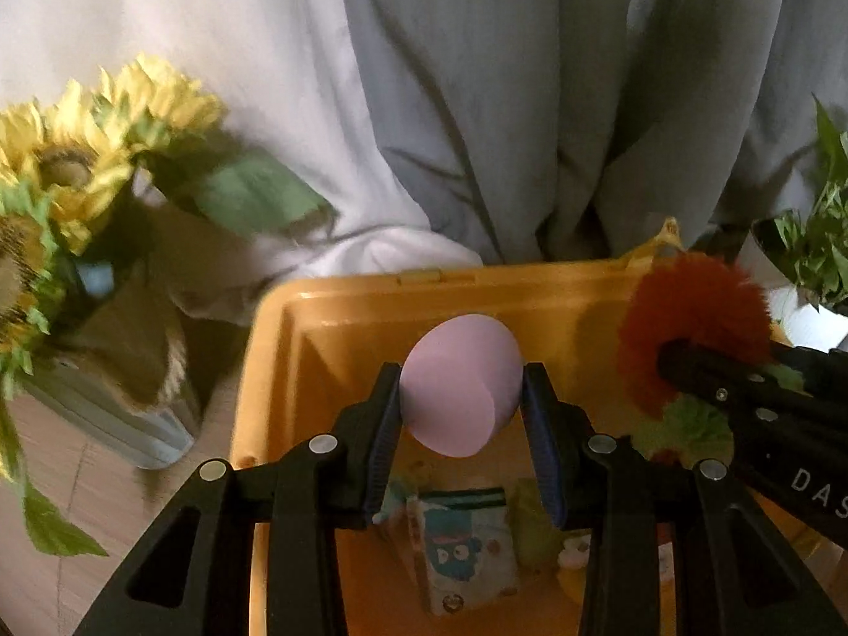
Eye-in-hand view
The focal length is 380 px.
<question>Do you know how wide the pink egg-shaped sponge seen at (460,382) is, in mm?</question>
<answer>roughly 43 millimeters</answer>
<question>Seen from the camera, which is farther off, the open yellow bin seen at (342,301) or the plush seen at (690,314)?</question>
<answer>Looks like the open yellow bin.</answer>
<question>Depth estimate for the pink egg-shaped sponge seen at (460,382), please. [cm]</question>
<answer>Approximately 9.9 centimeters.</answer>
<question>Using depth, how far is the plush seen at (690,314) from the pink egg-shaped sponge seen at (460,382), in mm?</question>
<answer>About 108 millimeters.</answer>
